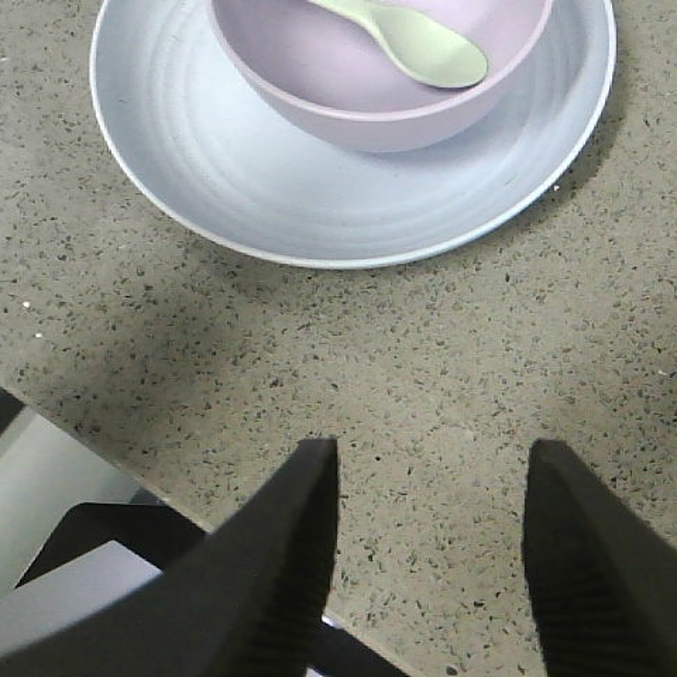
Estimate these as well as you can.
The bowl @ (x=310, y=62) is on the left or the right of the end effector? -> Left.
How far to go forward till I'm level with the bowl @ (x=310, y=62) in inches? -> Around 9.3 in.
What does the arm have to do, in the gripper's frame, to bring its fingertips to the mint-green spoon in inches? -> Left by 0.1 in, up by 2.8 in, forward by 9.4 in.
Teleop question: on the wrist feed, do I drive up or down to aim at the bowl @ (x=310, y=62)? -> Up.
